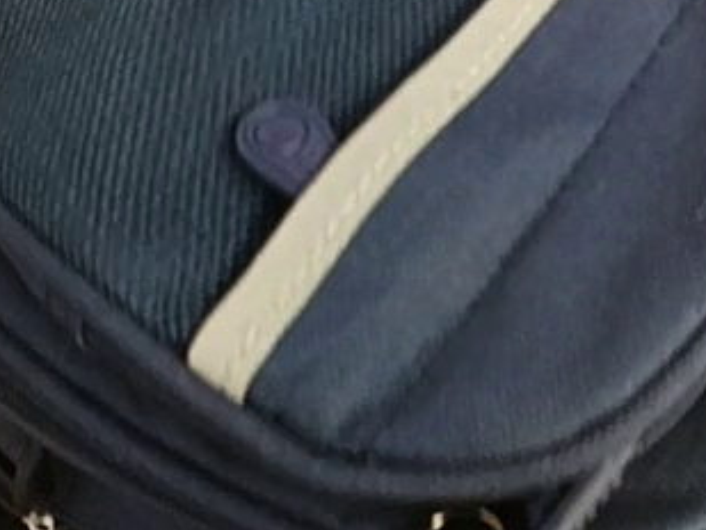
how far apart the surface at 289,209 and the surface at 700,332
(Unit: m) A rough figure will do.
0.06 meters
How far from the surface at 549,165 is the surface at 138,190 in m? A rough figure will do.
0.06 meters
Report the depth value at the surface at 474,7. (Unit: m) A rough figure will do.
0.12 meters
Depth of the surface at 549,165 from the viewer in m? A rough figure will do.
0.11 meters
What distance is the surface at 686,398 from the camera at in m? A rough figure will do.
0.10 meters
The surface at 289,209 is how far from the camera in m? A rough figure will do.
0.11 meters
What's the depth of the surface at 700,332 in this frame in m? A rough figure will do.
0.09 meters
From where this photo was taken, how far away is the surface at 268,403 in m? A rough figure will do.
0.10 meters
